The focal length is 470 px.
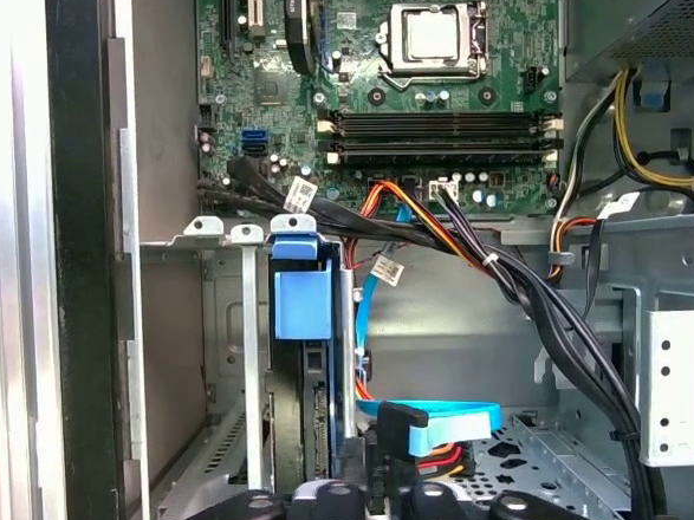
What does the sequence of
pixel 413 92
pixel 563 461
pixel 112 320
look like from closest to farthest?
pixel 112 320 < pixel 563 461 < pixel 413 92

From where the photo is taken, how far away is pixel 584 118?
32.8cm

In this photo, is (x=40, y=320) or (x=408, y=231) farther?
(x=40, y=320)

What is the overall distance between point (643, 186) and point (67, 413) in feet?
1.188

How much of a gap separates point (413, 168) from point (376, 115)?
43 mm

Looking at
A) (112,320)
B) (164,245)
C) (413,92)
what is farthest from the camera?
(413,92)

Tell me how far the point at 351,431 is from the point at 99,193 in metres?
0.131

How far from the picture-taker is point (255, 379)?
18.2 centimetres

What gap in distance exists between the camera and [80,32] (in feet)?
0.527

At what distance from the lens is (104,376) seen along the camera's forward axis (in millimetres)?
162

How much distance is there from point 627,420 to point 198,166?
0.286 meters

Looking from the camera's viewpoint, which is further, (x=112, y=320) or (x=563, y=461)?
(x=563, y=461)

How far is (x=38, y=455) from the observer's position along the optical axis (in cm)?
33.9

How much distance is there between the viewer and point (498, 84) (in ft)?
1.048

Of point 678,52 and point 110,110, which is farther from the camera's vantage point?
point 678,52

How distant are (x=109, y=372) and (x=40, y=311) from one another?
0.222 meters

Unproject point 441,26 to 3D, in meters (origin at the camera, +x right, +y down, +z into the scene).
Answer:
(0.063, -0.156, 0.315)

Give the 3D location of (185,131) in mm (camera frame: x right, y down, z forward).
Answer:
(-99, -78, 288)

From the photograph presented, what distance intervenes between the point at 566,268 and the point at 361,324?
0.135m

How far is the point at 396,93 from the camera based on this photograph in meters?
0.319

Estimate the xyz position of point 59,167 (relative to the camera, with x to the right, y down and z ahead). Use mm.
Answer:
(-99, -32, 161)

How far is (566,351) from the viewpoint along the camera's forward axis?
21.8cm

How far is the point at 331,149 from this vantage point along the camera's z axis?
0.301 m
